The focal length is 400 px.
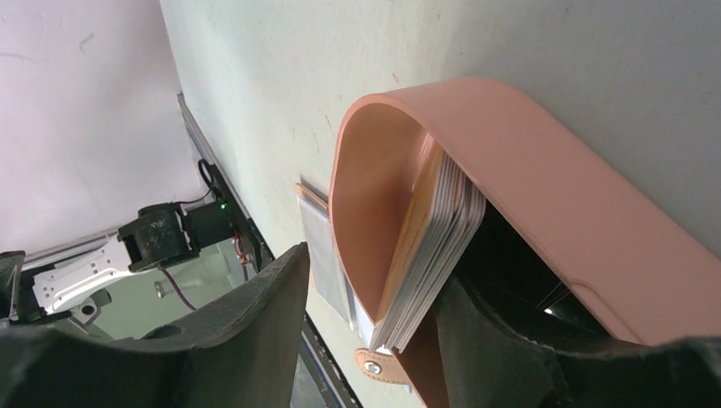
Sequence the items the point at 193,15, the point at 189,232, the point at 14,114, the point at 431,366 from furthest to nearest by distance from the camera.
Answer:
the point at 14,114 > the point at 189,232 > the point at 193,15 > the point at 431,366

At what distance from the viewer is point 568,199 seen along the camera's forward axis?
86 millimetres

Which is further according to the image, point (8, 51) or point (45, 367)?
point (8, 51)

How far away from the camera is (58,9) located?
606 mm

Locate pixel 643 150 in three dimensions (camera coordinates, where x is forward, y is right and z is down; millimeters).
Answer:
(95, 69, -13)

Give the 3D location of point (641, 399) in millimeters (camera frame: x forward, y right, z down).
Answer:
(39, 28, 20)

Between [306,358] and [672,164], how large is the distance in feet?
1.68

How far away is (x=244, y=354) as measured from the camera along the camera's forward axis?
2.94 inches

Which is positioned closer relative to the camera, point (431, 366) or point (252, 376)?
point (252, 376)

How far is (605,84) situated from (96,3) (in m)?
0.76

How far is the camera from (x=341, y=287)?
0.29 meters

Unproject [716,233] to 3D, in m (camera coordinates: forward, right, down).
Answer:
(0.087, 0.081, 0.007)

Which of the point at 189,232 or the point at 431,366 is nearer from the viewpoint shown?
the point at 431,366

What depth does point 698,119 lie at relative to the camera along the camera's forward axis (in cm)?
8.3

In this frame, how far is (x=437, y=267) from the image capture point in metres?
0.12

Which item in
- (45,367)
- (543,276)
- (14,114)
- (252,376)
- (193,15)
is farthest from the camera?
(14,114)

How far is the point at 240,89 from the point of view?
389 mm

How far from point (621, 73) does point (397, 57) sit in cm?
9.1

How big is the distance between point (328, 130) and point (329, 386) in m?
0.34

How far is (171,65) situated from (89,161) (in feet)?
0.80

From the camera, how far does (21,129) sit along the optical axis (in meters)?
0.68

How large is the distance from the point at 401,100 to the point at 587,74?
0.160 feet

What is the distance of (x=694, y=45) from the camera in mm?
80
